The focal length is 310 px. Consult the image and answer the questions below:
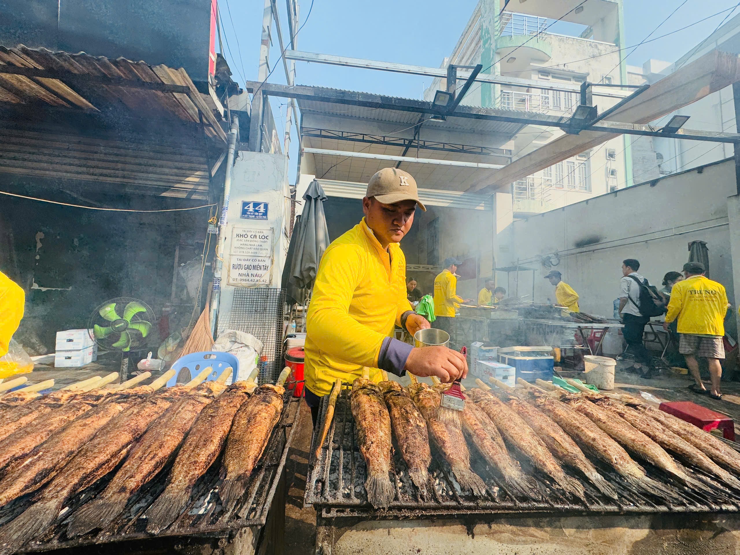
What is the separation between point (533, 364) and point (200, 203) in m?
8.31

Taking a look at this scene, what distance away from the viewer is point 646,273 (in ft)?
35.4

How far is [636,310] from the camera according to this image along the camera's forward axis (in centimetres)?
811

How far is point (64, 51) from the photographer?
5246 mm

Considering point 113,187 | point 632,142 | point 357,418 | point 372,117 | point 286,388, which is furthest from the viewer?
point 632,142

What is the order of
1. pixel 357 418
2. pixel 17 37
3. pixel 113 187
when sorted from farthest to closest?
1. pixel 113 187
2. pixel 17 37
3. pixel 357 418

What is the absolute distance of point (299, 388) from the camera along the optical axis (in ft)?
16.3

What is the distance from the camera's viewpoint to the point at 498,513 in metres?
1.52

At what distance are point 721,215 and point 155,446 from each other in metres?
13.3

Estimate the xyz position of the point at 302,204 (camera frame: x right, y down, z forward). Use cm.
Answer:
(-210, -228, 972)

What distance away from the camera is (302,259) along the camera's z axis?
20.3 ft

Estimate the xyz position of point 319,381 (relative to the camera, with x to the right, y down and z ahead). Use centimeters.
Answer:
(-39, 81, 242)

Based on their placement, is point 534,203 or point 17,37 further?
point 534,203

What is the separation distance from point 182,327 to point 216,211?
268 centimetres

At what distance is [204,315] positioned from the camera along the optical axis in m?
5.59

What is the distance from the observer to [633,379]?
721 cm

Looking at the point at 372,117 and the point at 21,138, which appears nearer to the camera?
the point at 21,138

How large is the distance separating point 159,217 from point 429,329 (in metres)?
8.67

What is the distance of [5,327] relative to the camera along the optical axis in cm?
299

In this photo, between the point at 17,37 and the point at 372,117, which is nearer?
the point at 17,37

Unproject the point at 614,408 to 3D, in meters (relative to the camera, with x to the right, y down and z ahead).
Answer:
(1.89, 1.01, 2.41)

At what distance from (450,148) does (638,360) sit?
8880mm

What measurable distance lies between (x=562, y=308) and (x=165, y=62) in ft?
34.3
